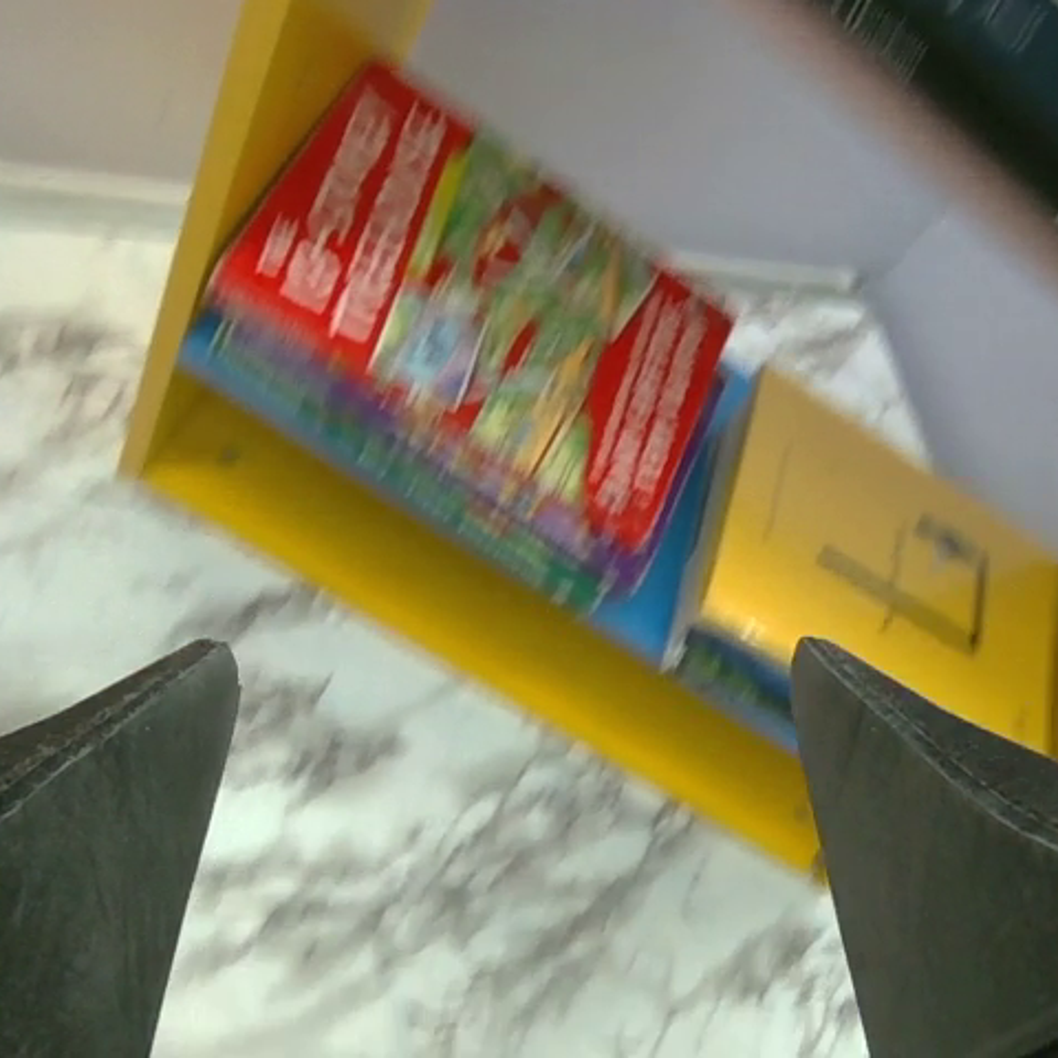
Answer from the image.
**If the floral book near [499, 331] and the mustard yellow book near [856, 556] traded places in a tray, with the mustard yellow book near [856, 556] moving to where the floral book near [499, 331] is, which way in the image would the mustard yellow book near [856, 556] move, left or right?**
Left

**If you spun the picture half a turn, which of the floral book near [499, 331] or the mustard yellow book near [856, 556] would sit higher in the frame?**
The mustard yellow book

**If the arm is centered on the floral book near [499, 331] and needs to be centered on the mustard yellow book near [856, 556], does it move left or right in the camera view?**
Right

